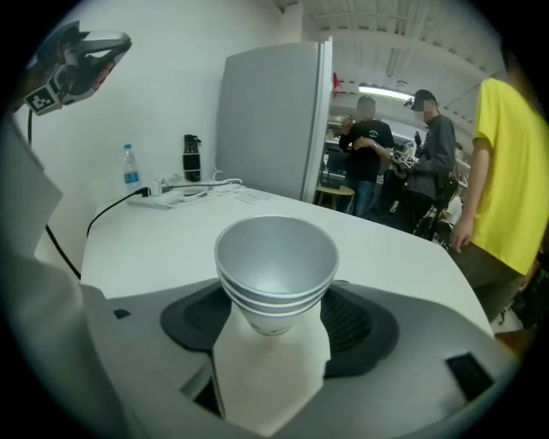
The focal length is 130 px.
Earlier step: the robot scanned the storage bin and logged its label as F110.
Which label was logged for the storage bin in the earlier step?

F110

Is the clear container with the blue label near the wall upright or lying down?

Upright

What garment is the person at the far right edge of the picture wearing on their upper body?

A yellow T-shirt

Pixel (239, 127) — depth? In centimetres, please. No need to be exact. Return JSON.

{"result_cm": 56}

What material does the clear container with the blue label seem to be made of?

Plastic

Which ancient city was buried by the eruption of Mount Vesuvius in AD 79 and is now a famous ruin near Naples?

Pompeii

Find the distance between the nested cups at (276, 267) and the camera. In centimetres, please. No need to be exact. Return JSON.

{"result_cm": 11}

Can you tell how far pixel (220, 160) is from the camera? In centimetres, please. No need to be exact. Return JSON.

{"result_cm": 67}

